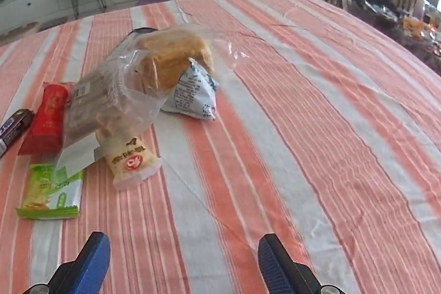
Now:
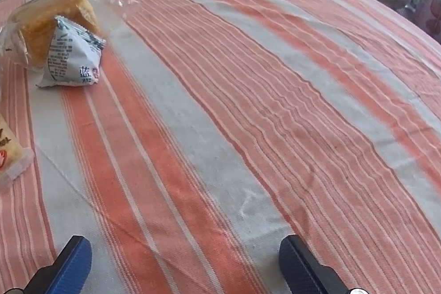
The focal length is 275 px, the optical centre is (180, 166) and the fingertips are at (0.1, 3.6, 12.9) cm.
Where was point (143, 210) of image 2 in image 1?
[247, 220]
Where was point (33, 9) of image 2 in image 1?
[160, 41]
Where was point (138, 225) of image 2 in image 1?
[243, 230]
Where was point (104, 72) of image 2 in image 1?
[218, 111]
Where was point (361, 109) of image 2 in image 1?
[405, 175]
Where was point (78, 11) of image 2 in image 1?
[200, 54]
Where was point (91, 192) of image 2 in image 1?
[209, 201]
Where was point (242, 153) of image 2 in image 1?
[317, 193]
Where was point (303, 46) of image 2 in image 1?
[370, 116]
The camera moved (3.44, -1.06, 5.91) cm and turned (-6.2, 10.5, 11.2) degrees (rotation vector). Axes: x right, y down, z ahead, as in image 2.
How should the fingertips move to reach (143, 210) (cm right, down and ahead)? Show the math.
Same point in image 1: (247, 220)
Lens distortion: too large to triangulate
Depth ≈ 13.2 cm
Right of the camera = (x - centre x) · depth / focal length = (143 - 180) · 13.2 / 275 = -1.8 cm
Down from the camera = (y - centre y) · depth / focal length = (210 - 166) · 13.2 / 275 = 2.1 cm
Offset = (right, down, depth) - fingertips = (-1.8, 2.1, 13.2) - (0.1, 3.6, 12.9) = (-1.9, -1.5, 0.3) cm
Between the fingers? maybe
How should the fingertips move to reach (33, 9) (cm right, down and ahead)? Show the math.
Same point in image 1: (160, 41)
Lens distortion: too large to triangulate
Depth ≈ 19.3 cm
Right of the camera ≈ -13.3 cm
Down from the camera ≈ -14.3 cm
Offset = (right, down, depth) - fingertips = (-13.3, -14.3, 19.3) - (0.1, 3.6, 12.9) = (-13.4, -17.9, 6.4) cm
Between the fingers? no
